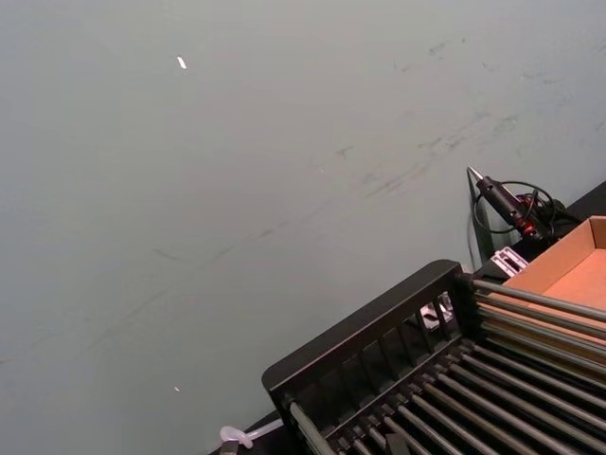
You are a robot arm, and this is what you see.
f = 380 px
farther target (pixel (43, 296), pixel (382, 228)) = pixel (382, 228)
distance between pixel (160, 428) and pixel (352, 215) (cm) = 31
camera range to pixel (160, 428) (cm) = 39
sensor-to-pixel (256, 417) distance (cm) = 43
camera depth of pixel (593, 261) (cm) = 42
